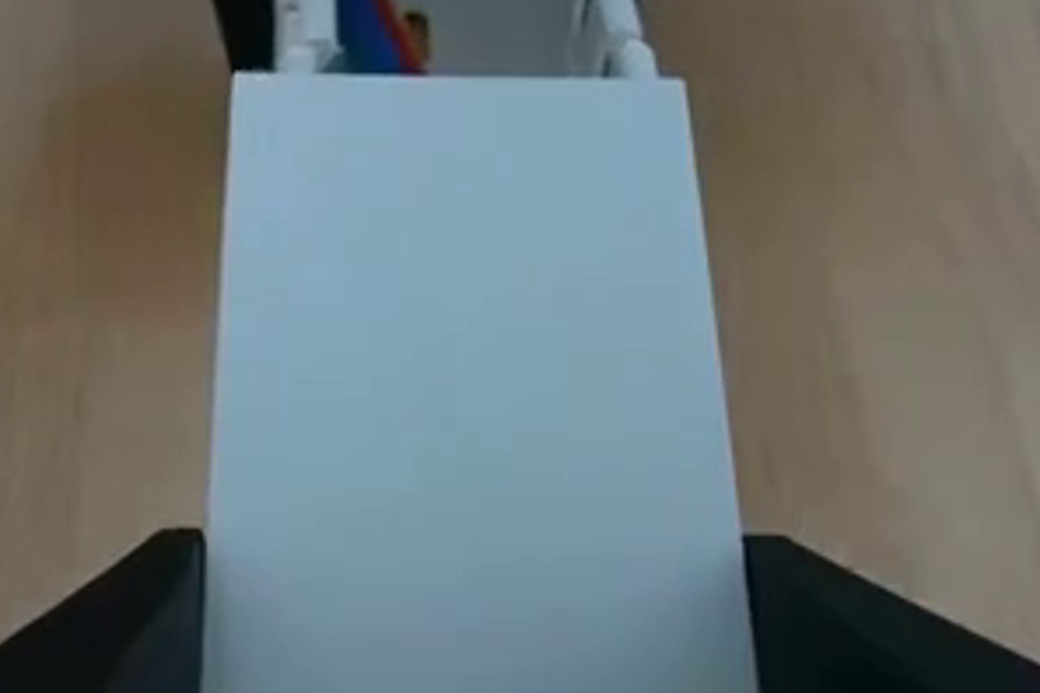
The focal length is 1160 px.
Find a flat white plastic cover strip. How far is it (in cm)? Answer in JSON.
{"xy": [467, 463], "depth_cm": 10.8}
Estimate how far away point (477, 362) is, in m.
0.11
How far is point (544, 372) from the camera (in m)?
0.11
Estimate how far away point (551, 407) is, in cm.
11.0
